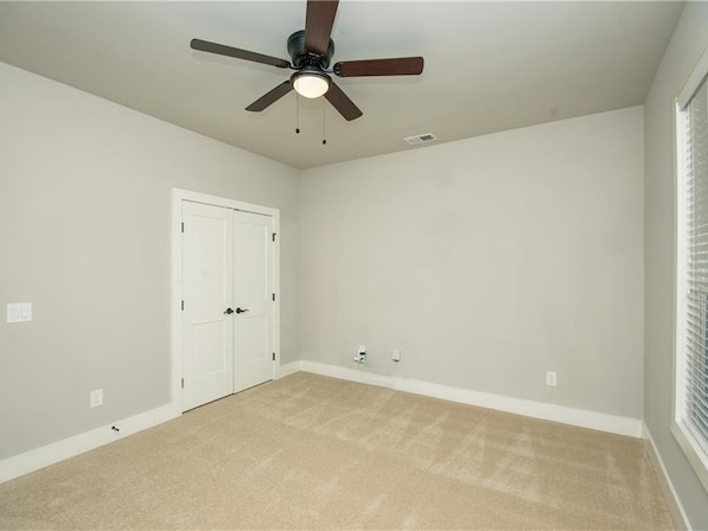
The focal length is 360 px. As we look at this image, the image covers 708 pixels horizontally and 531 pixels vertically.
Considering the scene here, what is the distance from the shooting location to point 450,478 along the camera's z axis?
252cm

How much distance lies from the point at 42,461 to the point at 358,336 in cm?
315

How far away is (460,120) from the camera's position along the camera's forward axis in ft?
11.3

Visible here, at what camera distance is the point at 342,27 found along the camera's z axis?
2110mm

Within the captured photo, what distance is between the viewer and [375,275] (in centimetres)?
456

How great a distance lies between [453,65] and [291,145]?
2136 mm

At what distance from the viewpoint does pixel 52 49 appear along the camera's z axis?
2.32 metres

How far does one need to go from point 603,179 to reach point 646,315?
4.03ft

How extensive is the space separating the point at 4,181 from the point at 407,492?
11.3 ft

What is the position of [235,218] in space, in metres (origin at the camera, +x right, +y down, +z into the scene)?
(-1.39, -0.55, 4.22)

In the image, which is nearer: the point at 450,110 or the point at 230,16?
the point at 230,16

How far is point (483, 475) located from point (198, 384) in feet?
9.27

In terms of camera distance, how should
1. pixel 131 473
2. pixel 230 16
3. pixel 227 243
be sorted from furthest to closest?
pixel 227 243 → pixel 131 473 → pixel 230 16

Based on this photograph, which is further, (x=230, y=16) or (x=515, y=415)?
(x=515, y=415)

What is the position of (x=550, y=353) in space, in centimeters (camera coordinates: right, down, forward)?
(188, 84, 350)

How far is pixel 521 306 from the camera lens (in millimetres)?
3647

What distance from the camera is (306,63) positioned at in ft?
6.73

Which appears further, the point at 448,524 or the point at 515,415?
the point at 515,415

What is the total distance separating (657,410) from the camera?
8.57 feet

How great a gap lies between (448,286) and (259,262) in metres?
2.31

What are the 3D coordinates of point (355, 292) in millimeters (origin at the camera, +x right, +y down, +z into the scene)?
(13, 344, 4700)

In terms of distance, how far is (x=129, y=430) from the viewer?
316 centimetres

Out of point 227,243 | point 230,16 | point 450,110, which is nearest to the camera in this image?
point 230,16
